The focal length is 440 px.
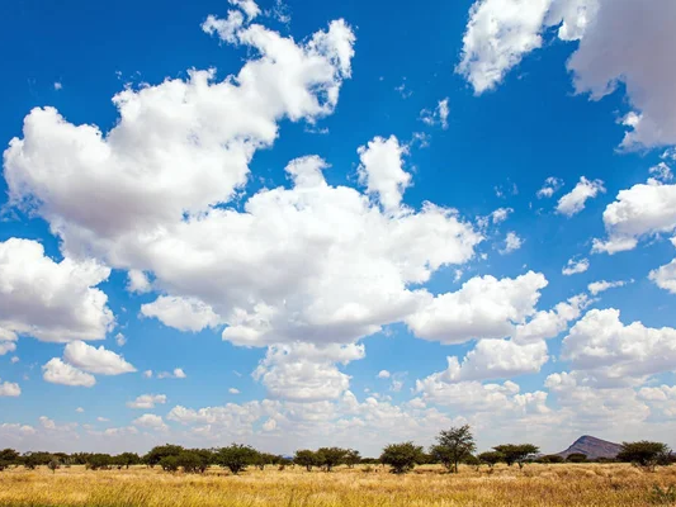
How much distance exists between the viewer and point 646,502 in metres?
21.7

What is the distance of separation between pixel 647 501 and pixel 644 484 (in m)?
10.1

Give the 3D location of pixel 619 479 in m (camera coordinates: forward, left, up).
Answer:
(35.08, -21.93, -17.77)

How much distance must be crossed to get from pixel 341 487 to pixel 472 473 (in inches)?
1210

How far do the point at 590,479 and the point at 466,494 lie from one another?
1608 centimetres

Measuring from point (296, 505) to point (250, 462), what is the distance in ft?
161

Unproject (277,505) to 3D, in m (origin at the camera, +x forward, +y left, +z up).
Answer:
(20.90, 2.94, -12.09)

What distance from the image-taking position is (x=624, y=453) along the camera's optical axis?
232 ft

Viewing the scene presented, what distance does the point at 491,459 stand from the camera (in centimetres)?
8015

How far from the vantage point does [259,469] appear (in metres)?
75.4

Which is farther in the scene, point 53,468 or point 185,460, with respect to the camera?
point 53,468

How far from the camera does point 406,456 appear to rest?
68.5 m

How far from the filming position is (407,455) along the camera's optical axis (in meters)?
68.6

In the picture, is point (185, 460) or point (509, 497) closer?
point (509, 497)

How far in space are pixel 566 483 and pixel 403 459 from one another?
129 ft

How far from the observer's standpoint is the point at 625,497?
23803mm

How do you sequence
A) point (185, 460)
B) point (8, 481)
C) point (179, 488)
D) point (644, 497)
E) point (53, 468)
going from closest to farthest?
1. point (644, 497)
2. point (179, 488)
3. point (8, 481)
4. point (185, 460)
5. point (53, 468)

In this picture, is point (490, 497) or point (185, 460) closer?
point (490, 497)

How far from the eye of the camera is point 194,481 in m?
41.0

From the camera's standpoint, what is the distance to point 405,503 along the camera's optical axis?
21750 millimetres

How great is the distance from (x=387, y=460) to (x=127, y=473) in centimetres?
3820

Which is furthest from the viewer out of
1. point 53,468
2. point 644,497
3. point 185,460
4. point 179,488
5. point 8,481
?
point 53,468

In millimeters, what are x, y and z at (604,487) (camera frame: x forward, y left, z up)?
(29885, -17694, -15668)
